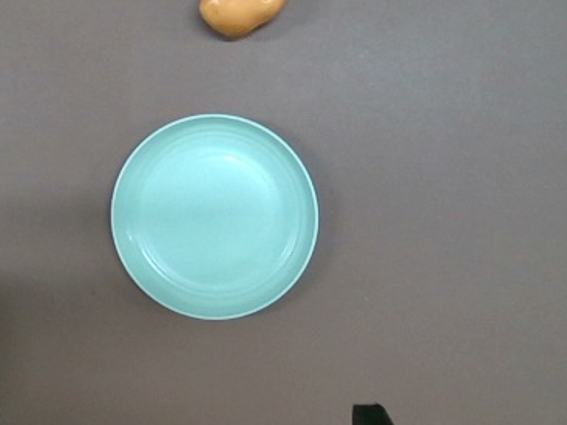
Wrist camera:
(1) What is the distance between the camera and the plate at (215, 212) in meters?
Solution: roughly 0.587 m
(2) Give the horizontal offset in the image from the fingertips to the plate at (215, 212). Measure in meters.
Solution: right by 0.003 m
